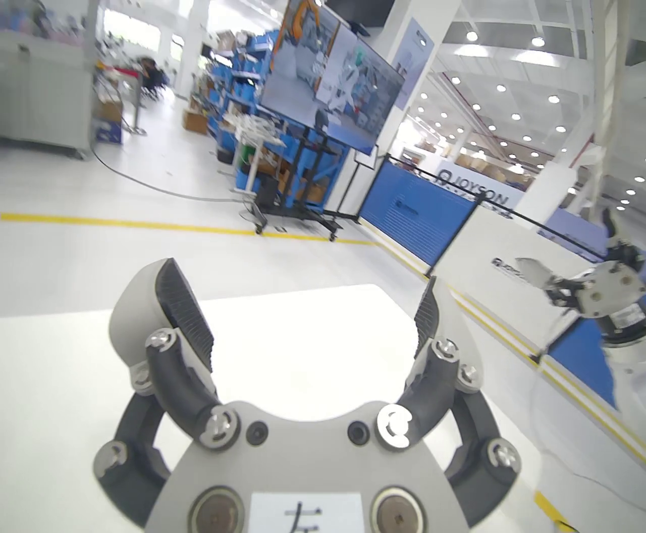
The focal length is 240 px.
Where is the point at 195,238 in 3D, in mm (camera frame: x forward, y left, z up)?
(1888, 939, 222)

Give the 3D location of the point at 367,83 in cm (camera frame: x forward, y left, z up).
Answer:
(217.9, -49.9, 170.7)

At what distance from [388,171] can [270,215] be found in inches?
74.65

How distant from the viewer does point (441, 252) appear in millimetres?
3038

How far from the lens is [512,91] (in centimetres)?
467.5

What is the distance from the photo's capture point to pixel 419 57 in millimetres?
2772

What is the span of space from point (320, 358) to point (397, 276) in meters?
2.597

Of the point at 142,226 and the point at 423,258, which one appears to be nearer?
the point at 142,226

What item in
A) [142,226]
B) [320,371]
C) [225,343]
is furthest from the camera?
[142,226]

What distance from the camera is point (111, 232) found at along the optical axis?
1.560 meters

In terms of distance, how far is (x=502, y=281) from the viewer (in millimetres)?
2599

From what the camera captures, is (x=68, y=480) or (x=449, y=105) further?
(x=449, y=105)

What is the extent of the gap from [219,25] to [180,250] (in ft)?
21.577

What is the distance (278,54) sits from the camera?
5.659 feet

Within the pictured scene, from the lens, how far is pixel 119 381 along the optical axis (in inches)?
11.62

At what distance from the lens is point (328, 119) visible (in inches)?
87.84

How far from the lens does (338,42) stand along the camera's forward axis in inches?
73.02

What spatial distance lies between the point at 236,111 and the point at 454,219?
4.872 m

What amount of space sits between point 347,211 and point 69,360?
3.817 m

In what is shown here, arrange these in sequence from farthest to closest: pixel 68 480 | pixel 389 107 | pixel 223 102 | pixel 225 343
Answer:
pixel 223 102 → pixel 389 107 → pixel 225 343 → pixel 68 480

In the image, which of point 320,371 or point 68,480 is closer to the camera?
point 68,480

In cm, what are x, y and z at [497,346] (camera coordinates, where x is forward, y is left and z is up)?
(233.0, -183.1, -79.3)

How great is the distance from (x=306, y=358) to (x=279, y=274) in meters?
1.530
